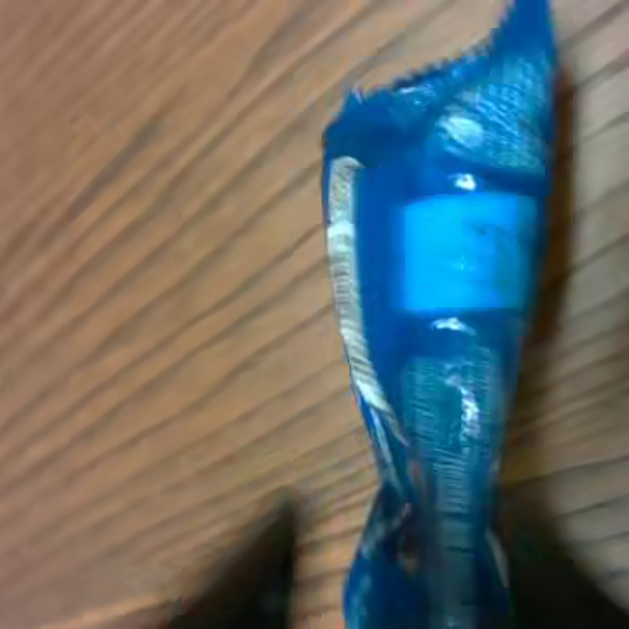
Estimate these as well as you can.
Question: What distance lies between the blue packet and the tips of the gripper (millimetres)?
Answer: 63

